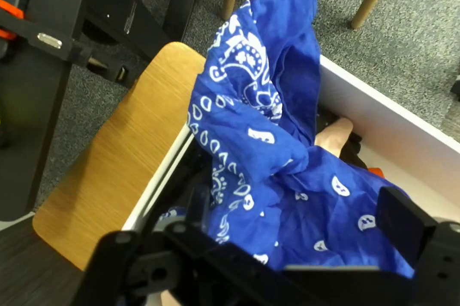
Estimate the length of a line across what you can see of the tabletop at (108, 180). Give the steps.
True size ~ 31.2 cm
Edges: (55, 250), (203, 57)
Size in pixels = sqrt((203 - 55)**2 + (250 - 57)**2) = 243 px
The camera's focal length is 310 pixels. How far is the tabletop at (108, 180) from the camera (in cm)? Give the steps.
Depth = focal length * true size / size in pixels = 310 * 31.2 / 243 = 39.8 cm
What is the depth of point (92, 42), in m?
1.021
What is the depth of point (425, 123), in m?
0.247
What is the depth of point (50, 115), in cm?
29.8
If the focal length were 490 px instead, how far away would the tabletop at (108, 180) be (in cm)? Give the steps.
Depth = focal length * true size / size in pixels = 490 * 31.2 / 243 = 62.9 cm
